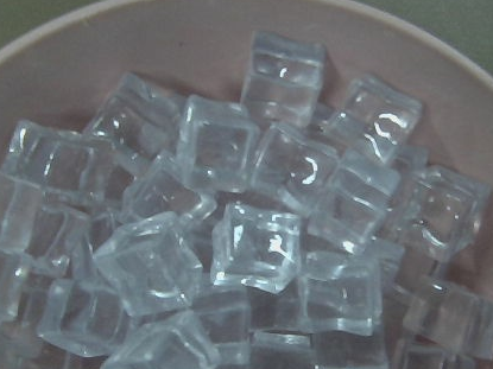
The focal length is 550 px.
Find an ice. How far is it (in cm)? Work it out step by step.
Pixel: (284, 78)
Endpoints: (274, 120), (292, 40)
Size in pixels = √((292 - 274)² + (120 - 40)²) = 82 px
Actual size ≈ 2.5 cm
Distance from the camera = focal length · actual size / size in pixels = 550 · 2.5 / 82 = 16.8 cm
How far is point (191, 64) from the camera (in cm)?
17.7
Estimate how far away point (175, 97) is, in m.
0.18
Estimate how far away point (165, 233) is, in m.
0.17
